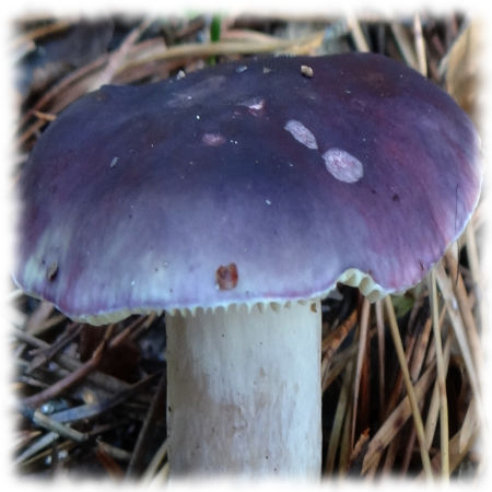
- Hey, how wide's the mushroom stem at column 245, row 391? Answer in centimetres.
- 2.8 centimetres wide.
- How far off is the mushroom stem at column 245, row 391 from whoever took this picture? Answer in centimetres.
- The depth is 19.1 centimetres.
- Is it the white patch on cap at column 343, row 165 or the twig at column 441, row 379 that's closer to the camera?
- Should be the white patch on cap.
